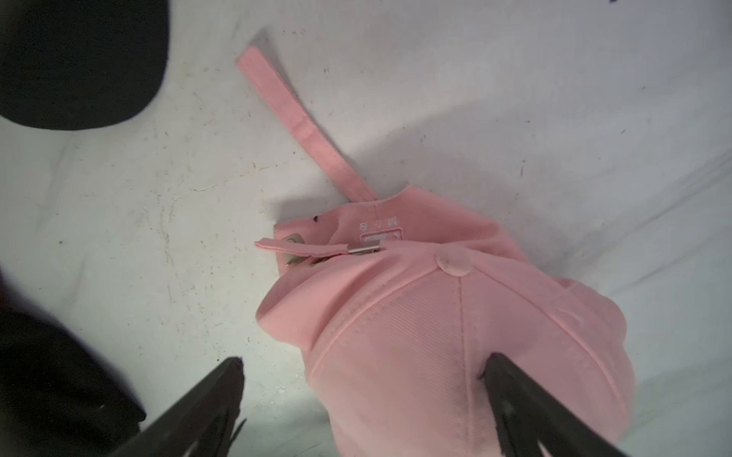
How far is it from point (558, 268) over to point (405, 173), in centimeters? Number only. 12.2
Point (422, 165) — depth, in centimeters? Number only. 17.1
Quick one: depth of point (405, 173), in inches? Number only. 6.8
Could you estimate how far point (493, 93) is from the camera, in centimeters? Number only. 15.4
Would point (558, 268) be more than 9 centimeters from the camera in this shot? Yes
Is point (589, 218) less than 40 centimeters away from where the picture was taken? Yes
